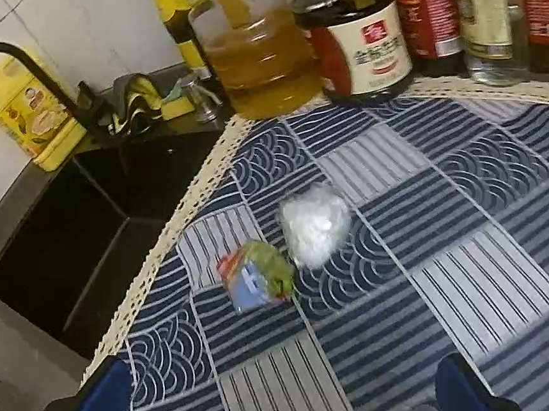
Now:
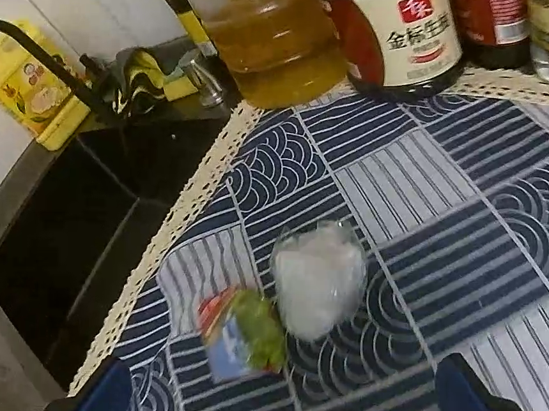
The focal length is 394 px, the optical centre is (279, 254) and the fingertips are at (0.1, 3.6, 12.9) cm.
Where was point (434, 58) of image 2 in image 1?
[390, 70]
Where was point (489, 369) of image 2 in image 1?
[451, 273]
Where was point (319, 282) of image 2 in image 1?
[319, 221]
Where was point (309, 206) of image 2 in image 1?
[299, 185]
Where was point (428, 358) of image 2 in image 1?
[403, 273]
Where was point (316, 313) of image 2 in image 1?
[317, 247]
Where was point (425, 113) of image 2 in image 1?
[385, 113]
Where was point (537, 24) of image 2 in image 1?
[468, 38]
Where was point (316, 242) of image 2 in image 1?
[313, 195]
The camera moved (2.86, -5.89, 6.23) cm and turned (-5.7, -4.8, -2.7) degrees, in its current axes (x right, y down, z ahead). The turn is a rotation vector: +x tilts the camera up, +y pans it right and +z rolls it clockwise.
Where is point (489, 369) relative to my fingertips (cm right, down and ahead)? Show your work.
Same point in image 1: (451, 273)
Lens distortion: too large to triangulate
Depth ≈ 16.2 cm
Right of the camera ≈ 10.0 cm
Down from the camera ≈ 5.4 cm
From the fingertips = (right, down, depth) - fingertips = (10.0, 5.4, 16.2) - (0.1, 3.6, 12.9) = (9.9, 1.8, 3.3) cm
Between the fingers? no
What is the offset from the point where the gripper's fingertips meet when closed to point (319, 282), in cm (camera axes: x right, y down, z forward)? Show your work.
Same point in image 1: (319, 221)
Lens distortion: small
Corrected for the turn = (319, 221) rotated by (5.7, 4.8, 2.7) degrees = (356, 183)
Parallax in y = 183 - 282 = -99 px
Pixels from centre = 183 - 254 = -71 px
Depth = (focal length · move down - pixels from centre · move ahead) / parallax = (394 · (-5.89) - (-71) · 6.23) / (-99) = (-2320.66 - (-442.33)) / (-99) = -1878.33 / (-99) = 19.0 cm
Right of the camera = (x - centre x) · depth / focal length = (319 - 279) · 19.0 / 394 = 1.9 cm
Down from the camera = (y - centre y) · depth / focal length = (282 - 254) · 19.0 / 394 = 1.4 cm
From the fingertips = (right, down, depth) - fingertips = (1.9, 1.4, 19.0) - (0.1, 3.6, 12.9) = (1.8, -2.2, 6.1) cm
Between the fingers? no
